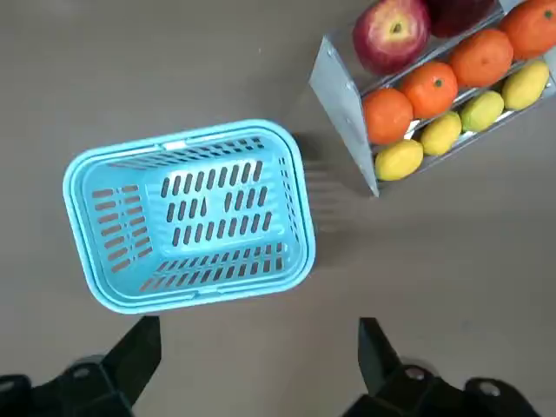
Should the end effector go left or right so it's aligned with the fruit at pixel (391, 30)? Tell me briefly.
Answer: Should be right.
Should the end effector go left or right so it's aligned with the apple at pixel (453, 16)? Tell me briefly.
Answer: Should be right.
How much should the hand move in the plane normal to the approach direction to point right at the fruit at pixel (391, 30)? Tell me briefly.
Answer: Go 0.118 m right and 0.211 m up.
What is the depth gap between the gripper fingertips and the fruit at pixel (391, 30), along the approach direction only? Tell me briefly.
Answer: Still 0.214 m.
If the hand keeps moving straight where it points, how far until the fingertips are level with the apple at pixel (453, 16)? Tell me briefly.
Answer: 0.227 m more.
